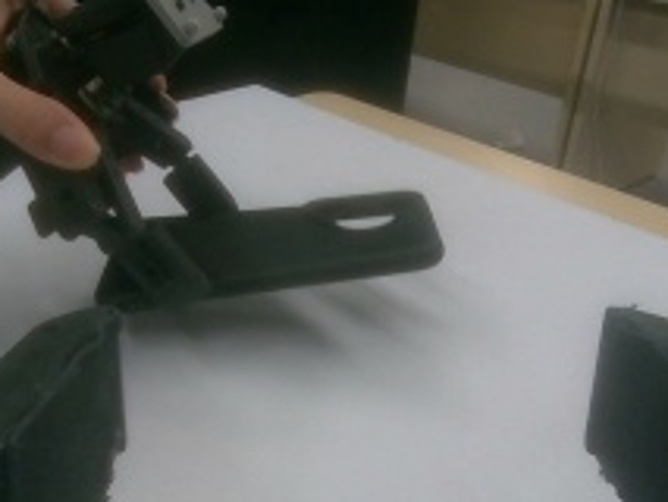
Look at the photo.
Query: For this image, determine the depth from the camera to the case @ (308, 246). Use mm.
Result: 327 mm
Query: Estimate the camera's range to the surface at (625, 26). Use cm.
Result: 163.7 cm
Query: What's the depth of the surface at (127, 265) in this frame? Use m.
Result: 0.293 m
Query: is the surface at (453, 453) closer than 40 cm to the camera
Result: yes
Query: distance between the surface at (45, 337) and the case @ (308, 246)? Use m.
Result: 0.245 m
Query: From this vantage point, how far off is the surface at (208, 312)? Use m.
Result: 0.357 m
